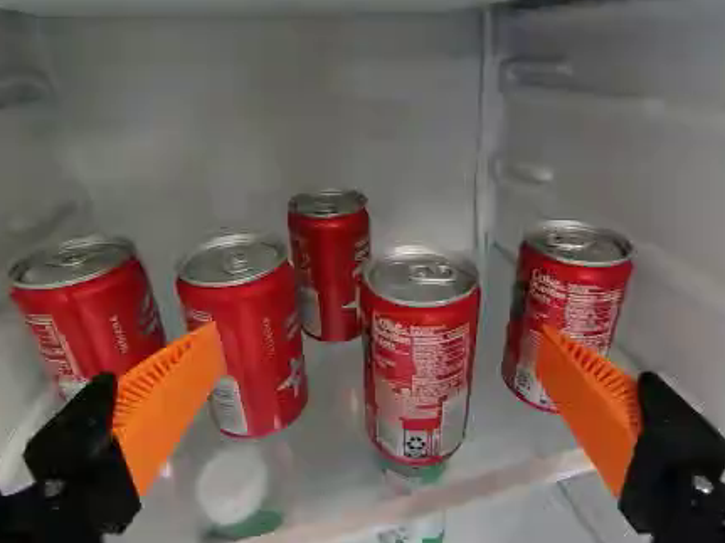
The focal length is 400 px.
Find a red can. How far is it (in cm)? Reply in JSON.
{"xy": [236, 281], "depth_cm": 18.5}
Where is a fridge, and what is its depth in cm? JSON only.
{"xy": [150, 32], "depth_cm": 30.6}
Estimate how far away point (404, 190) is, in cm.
40.9
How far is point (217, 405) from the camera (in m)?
0.21
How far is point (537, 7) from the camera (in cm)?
32.2
